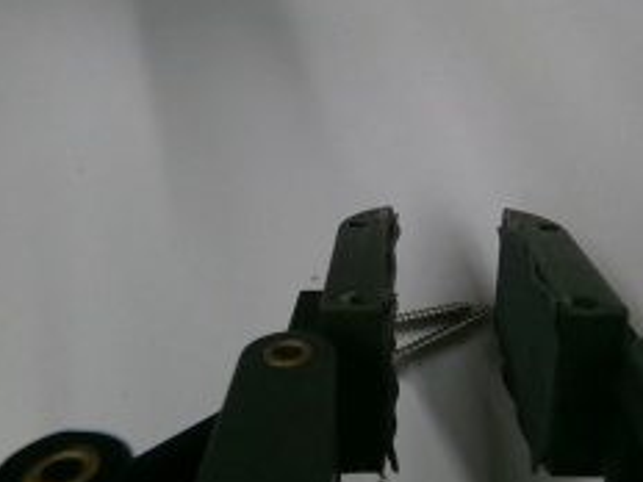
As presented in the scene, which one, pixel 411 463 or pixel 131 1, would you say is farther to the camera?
pixel 131 1

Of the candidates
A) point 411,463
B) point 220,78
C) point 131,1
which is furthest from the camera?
point 131,1

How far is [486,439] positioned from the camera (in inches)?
4.30

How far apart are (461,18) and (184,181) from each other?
0.080m

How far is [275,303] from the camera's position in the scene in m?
0.133

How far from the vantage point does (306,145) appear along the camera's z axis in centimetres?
14.6

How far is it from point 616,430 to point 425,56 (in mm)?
104

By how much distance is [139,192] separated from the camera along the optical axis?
6.13 inches

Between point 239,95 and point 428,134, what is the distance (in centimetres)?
5.2

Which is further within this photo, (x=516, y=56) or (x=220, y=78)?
(x=220, y=78)

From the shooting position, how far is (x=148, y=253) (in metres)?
0.148

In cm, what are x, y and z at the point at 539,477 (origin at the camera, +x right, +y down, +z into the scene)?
(3.8, 4.2, 10.4)

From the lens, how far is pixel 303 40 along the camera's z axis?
0.159 meters

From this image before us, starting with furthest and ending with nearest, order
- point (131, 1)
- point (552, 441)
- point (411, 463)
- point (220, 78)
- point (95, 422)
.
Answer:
1. point (131, 1)
2. point (220, 78)
3. point (95, 422)
4. point (411, 463)
5. point (552, 441)

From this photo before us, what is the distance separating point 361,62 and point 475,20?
0.030 metres

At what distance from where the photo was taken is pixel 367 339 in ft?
0.231

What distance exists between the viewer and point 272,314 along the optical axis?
13.2 cm

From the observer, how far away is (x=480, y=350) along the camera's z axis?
0.115 m

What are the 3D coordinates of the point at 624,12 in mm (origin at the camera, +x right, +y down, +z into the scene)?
(72, -54, 134)

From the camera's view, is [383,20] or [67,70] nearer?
[383,20]

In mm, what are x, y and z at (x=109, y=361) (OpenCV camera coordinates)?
(-46, 26, 140)

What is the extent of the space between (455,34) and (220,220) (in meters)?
0.073

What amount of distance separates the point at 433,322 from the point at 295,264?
0.034 meters
